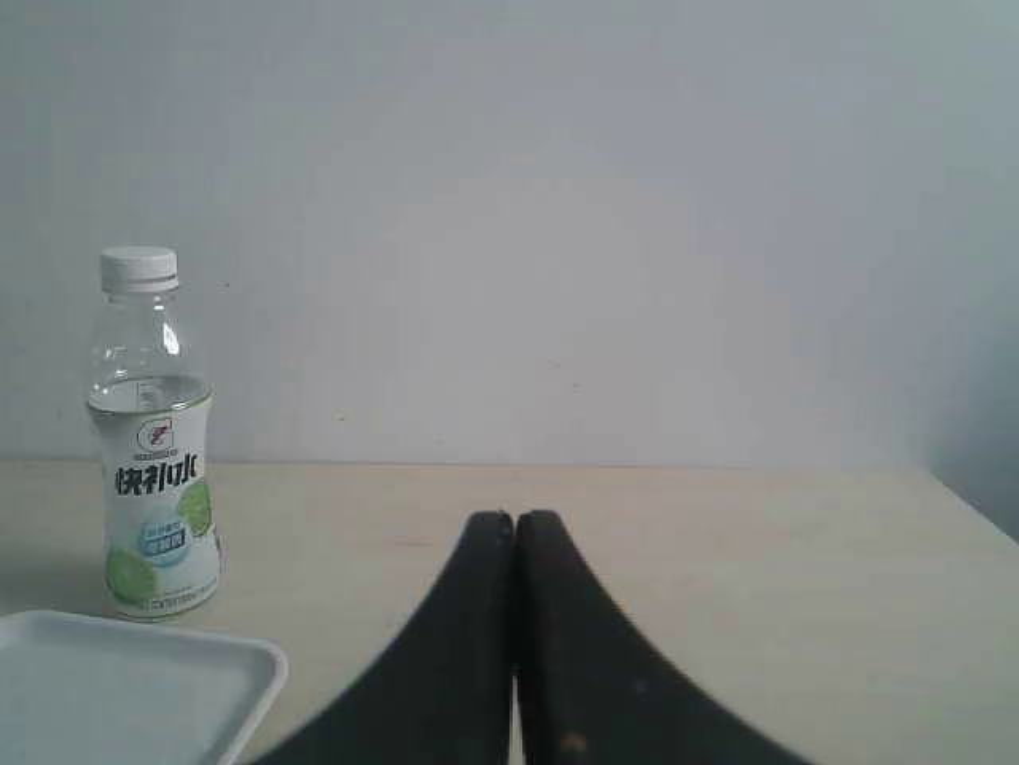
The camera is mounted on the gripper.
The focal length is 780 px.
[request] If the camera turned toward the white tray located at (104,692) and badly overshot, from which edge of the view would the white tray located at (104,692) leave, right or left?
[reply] Right.
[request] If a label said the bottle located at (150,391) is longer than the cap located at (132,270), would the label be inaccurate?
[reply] No.
